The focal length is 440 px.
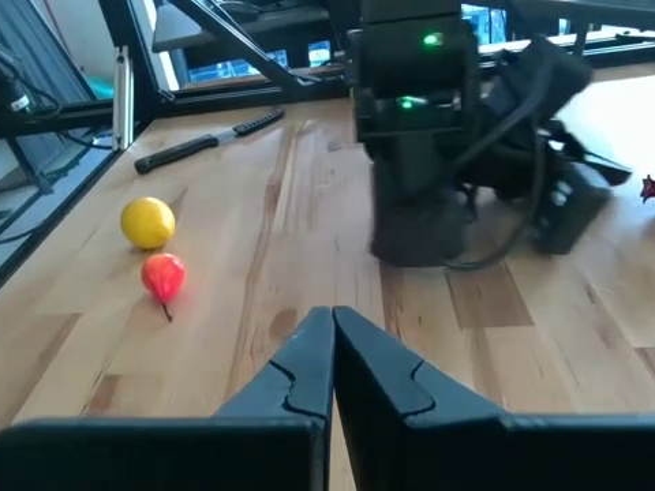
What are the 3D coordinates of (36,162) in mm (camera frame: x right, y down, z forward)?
(-1817, -515, 2613)

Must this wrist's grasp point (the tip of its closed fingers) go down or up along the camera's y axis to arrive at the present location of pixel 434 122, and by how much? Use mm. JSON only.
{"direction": "up", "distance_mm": 98}

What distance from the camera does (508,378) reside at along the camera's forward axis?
0.800 ft

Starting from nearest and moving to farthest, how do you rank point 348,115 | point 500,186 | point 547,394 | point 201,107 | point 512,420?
point 512,420
point 547,394
point 500,186
point 348,115
point 201,107

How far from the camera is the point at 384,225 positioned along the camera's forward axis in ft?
0.952

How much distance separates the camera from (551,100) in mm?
317

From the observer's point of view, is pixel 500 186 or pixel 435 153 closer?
pixel 435 153

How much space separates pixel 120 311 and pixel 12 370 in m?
0.077

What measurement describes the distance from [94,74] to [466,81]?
11.761 ft

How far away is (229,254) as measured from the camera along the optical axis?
359 mm

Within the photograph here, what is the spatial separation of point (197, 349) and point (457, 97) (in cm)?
23.3

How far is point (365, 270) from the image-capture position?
0.327 metres

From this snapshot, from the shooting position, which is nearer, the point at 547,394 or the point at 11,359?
the point at 547,394

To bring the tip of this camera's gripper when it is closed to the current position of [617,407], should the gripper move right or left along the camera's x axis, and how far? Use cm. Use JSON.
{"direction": "right", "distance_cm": 13.9}

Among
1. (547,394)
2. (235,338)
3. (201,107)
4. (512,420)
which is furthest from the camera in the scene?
(201,107)

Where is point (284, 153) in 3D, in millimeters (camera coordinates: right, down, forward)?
(-50, -106, 507)

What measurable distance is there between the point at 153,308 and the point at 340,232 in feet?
0.520

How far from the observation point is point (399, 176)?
28.8 cm

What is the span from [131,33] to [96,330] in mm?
478

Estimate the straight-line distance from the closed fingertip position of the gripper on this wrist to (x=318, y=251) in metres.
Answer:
0.242

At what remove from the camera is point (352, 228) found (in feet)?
1.217

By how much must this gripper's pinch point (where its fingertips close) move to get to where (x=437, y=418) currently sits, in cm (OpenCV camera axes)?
(1.2, 0.4, -5.2)

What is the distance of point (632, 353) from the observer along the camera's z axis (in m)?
0.250

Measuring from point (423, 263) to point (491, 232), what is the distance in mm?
76

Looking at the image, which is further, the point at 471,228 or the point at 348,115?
the point at 348,115

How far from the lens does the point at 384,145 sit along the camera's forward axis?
29.8 centimetres

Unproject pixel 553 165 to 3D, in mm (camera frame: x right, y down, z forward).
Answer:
(155, -55, 315)
